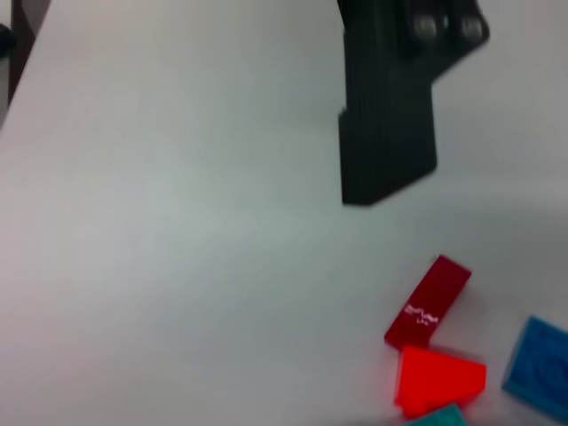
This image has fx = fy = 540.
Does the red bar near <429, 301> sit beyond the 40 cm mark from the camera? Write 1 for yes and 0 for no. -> 0
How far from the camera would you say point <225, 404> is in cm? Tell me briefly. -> The distance from the camera to point <225, 404> is 21.2 cm.
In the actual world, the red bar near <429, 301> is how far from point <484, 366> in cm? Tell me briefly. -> The distance of the red bar near <429, 301> from point <484, 366> is about 3.3 cm.
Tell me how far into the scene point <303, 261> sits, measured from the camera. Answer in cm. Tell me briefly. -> In this image, the depth of point <303, 261> is roughly 24.9 cm.
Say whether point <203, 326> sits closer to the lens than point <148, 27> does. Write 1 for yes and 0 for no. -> 1
